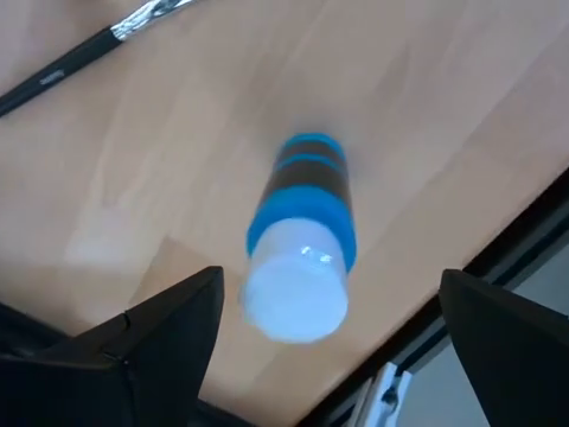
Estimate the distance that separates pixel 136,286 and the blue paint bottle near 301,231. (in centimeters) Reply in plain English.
Somewhere around 16.2 centimetres.
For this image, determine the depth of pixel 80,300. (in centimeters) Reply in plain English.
It's roughly 23.7 centimetres from the lens.
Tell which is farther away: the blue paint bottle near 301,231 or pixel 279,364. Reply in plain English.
I'd go with pixel 279,364.
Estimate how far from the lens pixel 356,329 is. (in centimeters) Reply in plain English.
That's 22.7 centimetres.
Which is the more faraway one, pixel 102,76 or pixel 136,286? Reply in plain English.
Pixel 136,286 is deeper.
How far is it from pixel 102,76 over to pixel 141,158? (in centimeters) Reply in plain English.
I'd say 4.0 centimetres.
